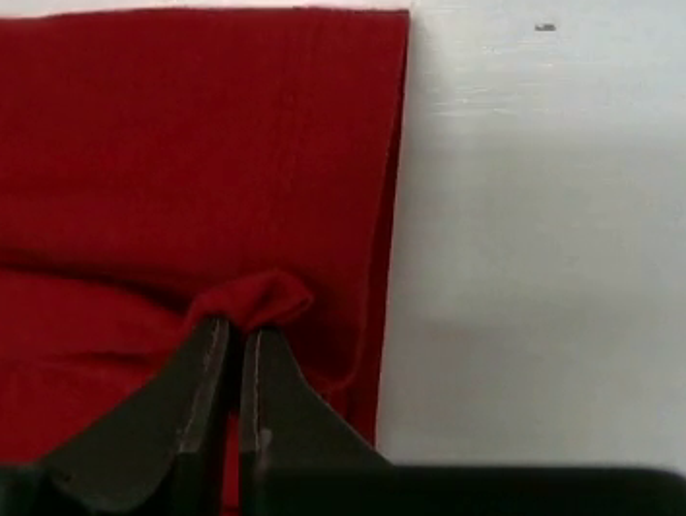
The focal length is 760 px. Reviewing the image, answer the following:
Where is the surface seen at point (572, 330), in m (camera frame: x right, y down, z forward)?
(0.055, 0.018, 0.190)

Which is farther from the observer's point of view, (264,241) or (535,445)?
(535,445)

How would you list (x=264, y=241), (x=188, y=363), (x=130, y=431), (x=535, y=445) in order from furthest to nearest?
(x=535, y=445), (x=264, y=241), (x=188, y=363), (x=130, y=431)

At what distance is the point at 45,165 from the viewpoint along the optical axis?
0.17 metres

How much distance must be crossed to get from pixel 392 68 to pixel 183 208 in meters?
0.06

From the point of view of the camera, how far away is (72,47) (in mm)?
170

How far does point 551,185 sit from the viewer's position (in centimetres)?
18.1

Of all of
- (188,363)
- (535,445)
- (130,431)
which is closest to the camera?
(130,431)

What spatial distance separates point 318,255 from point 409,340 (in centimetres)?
3.9

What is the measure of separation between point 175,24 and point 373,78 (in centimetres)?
4.7

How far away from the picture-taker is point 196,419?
9.4 centimetres

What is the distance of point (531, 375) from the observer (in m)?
0.19

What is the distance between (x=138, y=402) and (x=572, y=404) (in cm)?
13.0

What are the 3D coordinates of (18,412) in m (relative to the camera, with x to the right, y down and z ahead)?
(-0.078, 0.037, 0.175)

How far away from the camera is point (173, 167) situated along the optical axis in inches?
6.75

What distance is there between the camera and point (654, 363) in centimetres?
19.0

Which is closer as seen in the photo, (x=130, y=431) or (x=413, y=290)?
(x=130, y=431)

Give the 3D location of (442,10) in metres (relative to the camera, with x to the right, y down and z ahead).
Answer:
(0.022, -0.055, 0.173)

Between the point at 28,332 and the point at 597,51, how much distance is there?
0.470 ft

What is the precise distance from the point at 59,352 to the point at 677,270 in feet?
0.47

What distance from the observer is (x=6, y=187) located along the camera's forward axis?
0.17m

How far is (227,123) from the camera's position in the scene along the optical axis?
171 mm

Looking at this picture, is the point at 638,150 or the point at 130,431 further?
the point at 638,150
